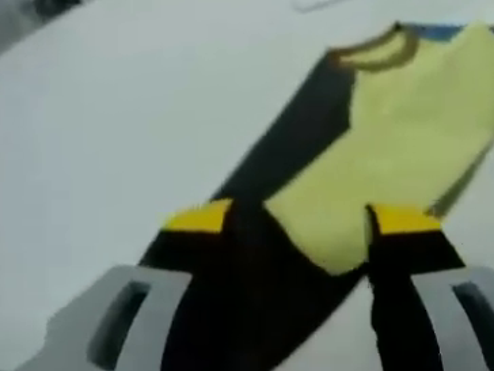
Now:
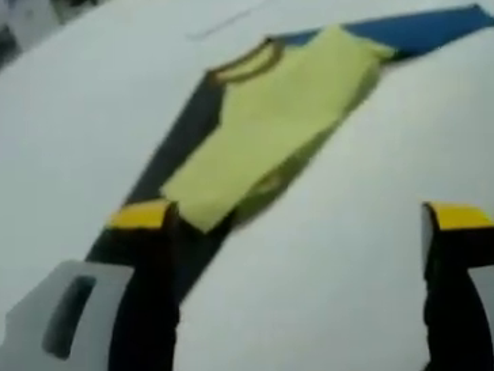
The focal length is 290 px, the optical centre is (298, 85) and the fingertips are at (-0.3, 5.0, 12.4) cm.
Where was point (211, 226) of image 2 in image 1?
[345, 270]
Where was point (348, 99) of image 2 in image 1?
out of view
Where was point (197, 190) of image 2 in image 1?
[323, 213]
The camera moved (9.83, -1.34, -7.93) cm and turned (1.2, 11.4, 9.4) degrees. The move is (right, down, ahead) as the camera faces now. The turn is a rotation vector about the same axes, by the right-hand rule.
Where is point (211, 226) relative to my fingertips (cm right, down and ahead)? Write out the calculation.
Match in image 1: (345, 270)
Lens distortion: too large to triangulate
Depth by eye ≈ 23.4 cm
Right of the camera ≈ -7.9 cm
Down from the camera ≈ 12.9 cm
Offset = (right, down, depth) − fingertips = (-7.9, 12.9, 23.4) − (-0.3, 5.0, 12.4) = (-7.6, 7.9, 11.0) cm
Is that point where the fingertips would close? no
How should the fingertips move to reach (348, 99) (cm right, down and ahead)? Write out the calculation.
Match in image 1: out of view, so can't triangulate
Depth by eye ≈ 35.5 cm
Right of the camera = (x − centre x) × depth / focal length = (348 − 298) × 35.5 / 290 = 6.1 cm
Down from the camera = (y − centre y) × depth / focal length = (99 − 85) × 35.5 / 290 = 1.7 cm
Offset = (right, down, depth) − fingertips = (6.1, 1.7, 35.5) − (-0.3, 5.0, 12.4) = (6.4, -3.3, 23.1) cm
Is that point where the fingertips would close? no
